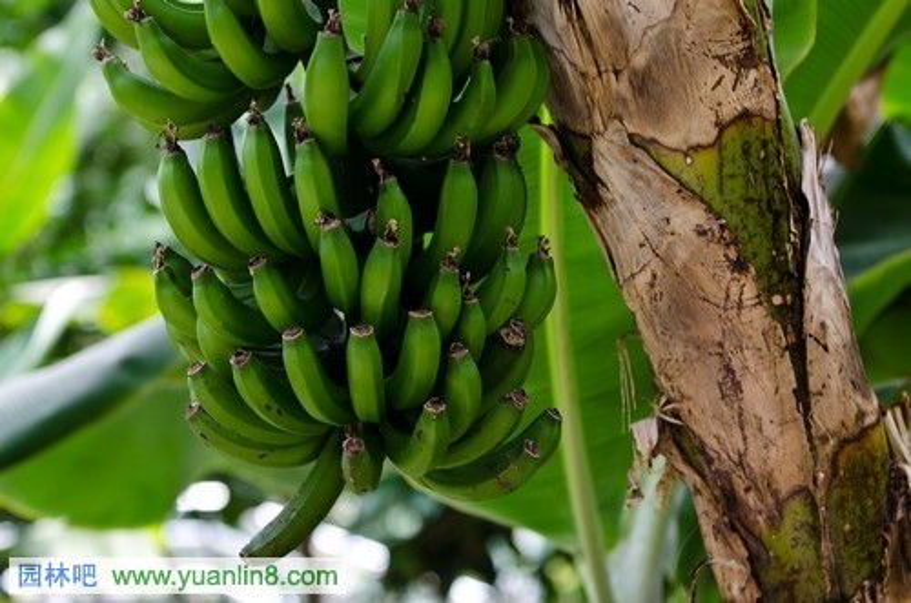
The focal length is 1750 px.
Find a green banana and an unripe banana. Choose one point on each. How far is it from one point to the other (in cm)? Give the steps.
Green banana: pixel (159, 97), depth ≈ 160.2 cm
Unripe banana: pixel (272, 188), depth ≈ 155.1 cm
Offset across the image ≈ 13.9 cm
Depth offset = 160.2 − 155.1 = 5.1 cm
Straight-line distance = √(offset across the image² + depth offset²) = √(13.9² + 5.1²) = 14.8 cm
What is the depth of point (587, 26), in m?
1.58
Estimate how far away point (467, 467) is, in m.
1.63
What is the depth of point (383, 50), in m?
1.55
